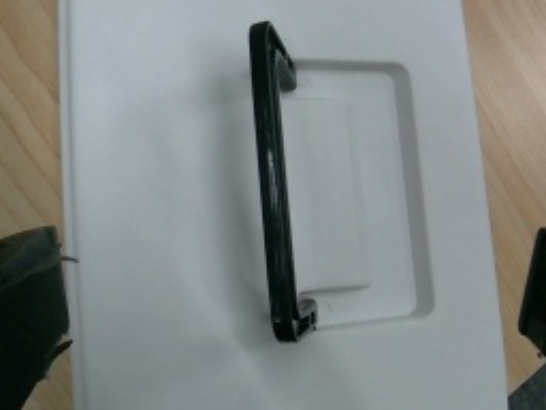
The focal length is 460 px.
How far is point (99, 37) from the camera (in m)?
0.176
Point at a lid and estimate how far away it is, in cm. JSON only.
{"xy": [167, 174], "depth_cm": 17.6}
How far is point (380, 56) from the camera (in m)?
0.200
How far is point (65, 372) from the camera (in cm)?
18.5
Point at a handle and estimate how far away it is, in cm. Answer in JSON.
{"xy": [276, 184], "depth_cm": 14.6}
